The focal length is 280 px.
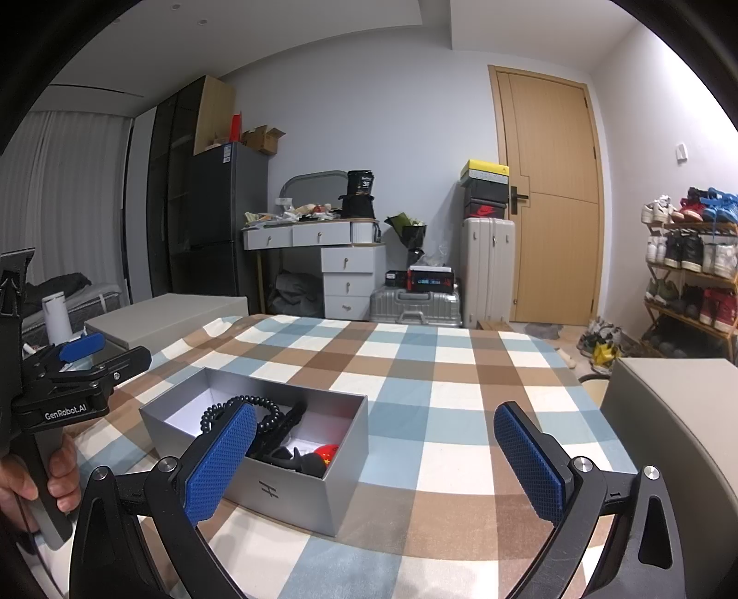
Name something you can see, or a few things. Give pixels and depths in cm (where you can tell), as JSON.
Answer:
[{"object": "black beaded bracelet", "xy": [273, 409]}, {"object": "open silver box", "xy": [295, 491], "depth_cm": 14.2}, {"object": "checked tablecloth", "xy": [443, 396], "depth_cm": 33.3}]

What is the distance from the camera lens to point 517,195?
1.77 m

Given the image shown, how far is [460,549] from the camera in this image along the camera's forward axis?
138mm

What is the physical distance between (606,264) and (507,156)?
116.2 cm

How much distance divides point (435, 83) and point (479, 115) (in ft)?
1.46

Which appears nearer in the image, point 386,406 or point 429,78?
point 386,406

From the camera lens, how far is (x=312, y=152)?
1980mm

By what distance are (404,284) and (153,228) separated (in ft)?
8.15

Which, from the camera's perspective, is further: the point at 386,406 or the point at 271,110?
the point at 271,110

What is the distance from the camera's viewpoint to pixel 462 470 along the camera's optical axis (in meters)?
0.21

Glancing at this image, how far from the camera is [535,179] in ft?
5.55

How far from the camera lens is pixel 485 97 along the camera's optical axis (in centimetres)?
157.1

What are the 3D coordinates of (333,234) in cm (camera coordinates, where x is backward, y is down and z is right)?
(-166.5, -52.3, -26.2)

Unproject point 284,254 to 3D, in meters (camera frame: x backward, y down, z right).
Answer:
(-2.216, -0.541, -0.762)

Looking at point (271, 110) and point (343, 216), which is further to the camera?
point (271, 110)

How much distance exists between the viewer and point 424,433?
26.7 cm

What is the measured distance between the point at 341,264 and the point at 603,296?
207.0 centimetres

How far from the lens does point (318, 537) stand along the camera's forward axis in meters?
0.15
